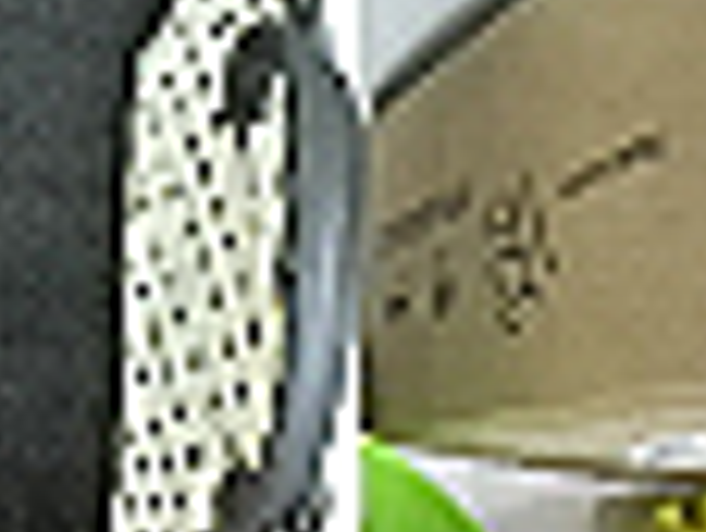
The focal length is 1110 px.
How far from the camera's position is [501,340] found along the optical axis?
36.2 centimetres

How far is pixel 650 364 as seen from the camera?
0.970 ft

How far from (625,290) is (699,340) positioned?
3.2cm

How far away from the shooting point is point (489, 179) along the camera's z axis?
385 mm

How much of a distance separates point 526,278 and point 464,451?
12.6 centimetres

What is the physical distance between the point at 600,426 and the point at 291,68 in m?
0.16

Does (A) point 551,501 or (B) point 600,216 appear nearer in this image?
(B) point 600,216

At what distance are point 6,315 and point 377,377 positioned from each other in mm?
148

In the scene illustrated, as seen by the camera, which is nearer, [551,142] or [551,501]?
[551,142]

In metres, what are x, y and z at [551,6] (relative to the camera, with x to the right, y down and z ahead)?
(0.061, -0.080, 0.367)

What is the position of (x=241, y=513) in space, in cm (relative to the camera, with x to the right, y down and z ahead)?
(-3.0, 6.6, 29.1)

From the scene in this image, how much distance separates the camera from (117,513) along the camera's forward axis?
0.42 meters

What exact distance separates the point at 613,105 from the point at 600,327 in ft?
0.21

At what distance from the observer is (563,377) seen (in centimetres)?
32.9

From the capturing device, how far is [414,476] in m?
0.43

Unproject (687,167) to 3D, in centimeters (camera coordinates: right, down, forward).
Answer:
(8.3, -2.4, 29.5)

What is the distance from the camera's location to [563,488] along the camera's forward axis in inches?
19.55

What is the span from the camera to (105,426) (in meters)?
0.43

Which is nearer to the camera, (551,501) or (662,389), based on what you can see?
(662,389)

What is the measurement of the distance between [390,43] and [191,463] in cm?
18.6

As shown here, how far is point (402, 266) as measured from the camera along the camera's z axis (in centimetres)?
43.7
